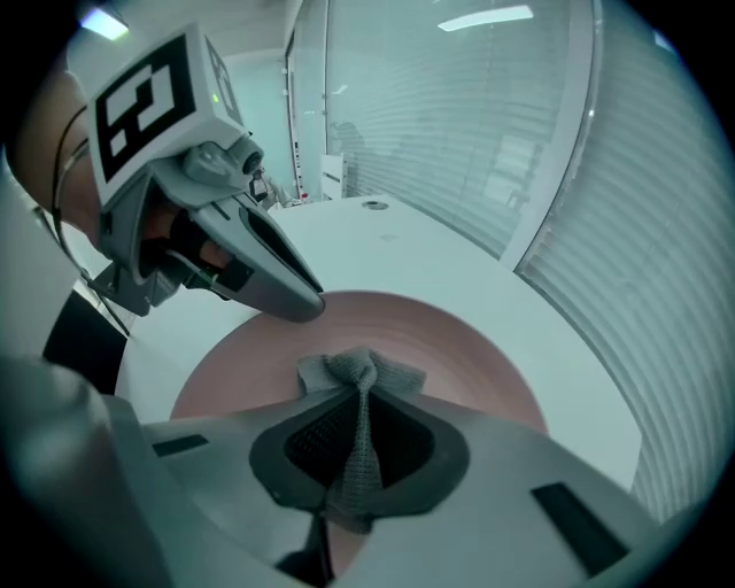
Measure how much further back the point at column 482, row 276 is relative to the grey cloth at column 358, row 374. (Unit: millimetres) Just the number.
110
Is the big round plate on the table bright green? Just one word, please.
Pink.
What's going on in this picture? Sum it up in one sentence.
A gripper holds a grey cloth over a large pink round dish on a white table, while a second gripper with a black-and-white marker reaches in from the left.
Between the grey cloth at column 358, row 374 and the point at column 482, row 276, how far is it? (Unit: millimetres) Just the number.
220
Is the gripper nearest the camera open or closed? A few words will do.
Closed on a cloth.
